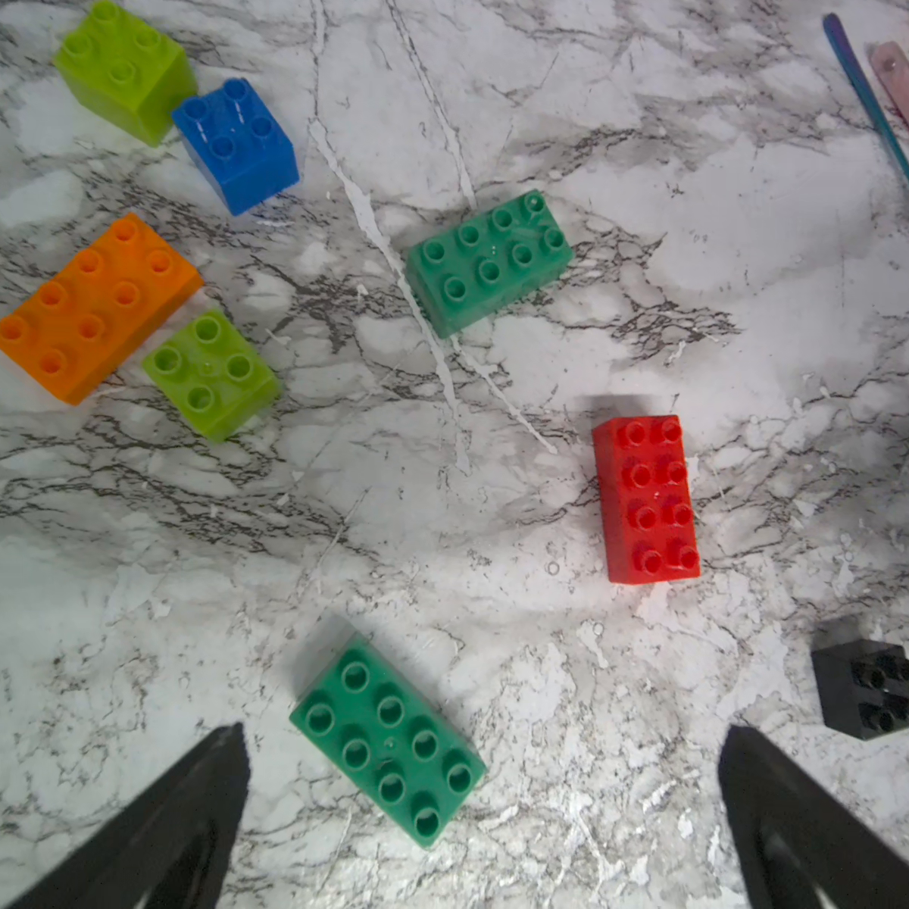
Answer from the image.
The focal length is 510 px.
**Question:** Ranking the objects by how close they appear to the image's bottom edge, closest first, does the dark green brick at pixel (387, 739) rank above the blue brick at pixel (237, 145)?
**Answer:** Yes

**Question:** When a scanner sweeps this picture from top to bottom, does it reach the dark green brick at pixel (387, 739) later than the red brick at pixel (645, 501)?
**Answer:** Yes

**Question:** Is it untrue that the orange brick at pixel (95, 307) is not right of the blue brick at pixel (237, 145)?
**Answer:** No

**Question:** If the image were mirrored left-to-right, which side would the orange brick at pixel (95, 307) be on relative to the blue brick at pixel (237, 145), right or left?
**Answer:** Right

**Question:** If some code reports x(the red brick at pixel (645, 501)) < x(the dark green brick at pixel (387, 739)) for this photo, which way across the image, right or left, does its x-axis run?
**Answer:** Left

**Question:** Cutting a strip off one side of this photo to lose the dark green brick at pixel (387, 739) but keep the red brick at pixel (645, 501), which side should I cut, left or right?
**Answer:** Left

